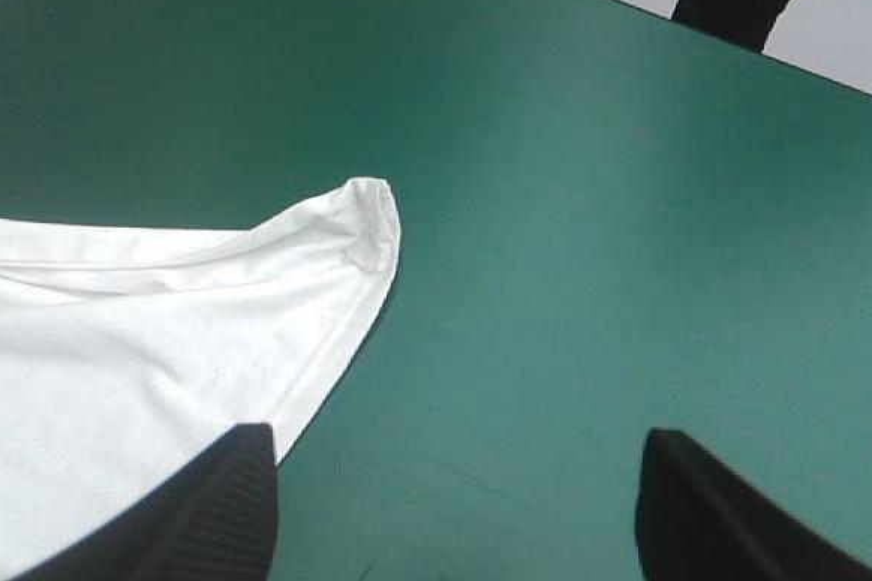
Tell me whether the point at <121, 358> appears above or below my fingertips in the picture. above
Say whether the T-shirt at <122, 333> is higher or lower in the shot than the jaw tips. higher
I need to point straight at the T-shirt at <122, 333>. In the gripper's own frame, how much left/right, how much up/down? left: 7.0 inches; down: 3.7 inches
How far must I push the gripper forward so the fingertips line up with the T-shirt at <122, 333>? 10.3 inches
